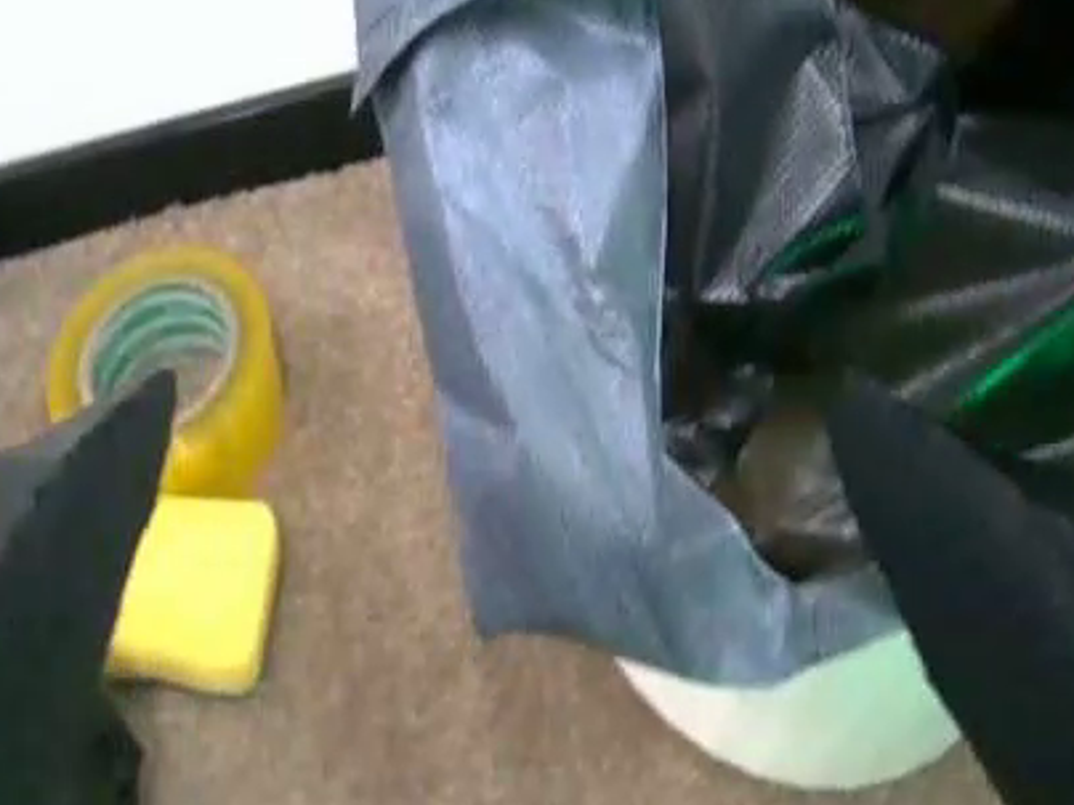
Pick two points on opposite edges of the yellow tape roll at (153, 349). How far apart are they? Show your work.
Physical span ≈ 12.7 cm
Opposite edges: (75, 308), (279, 417)
Span in the image = √((279 − 75)² + (417 − 308)²) = 231 px
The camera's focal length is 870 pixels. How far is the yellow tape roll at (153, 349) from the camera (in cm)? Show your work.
Depth = focal length × physical span / span in the image = 870 × 12.7 / 231 = 47.8 cm
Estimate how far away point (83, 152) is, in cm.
54.4
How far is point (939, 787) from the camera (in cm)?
37.9
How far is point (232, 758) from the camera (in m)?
0.407
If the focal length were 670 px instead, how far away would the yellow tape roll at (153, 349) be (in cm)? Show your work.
Depth = focal length × physical span / span in the image = 670 × 12.7 / 231 = 36.8 cm
